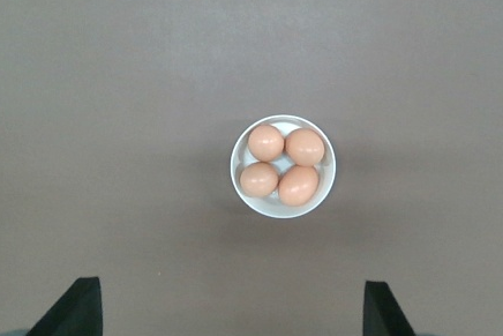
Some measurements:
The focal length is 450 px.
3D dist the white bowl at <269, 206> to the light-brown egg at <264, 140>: 8.0 cm.
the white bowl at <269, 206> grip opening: 11.9 cm.
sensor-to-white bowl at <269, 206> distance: 51.9 cm.
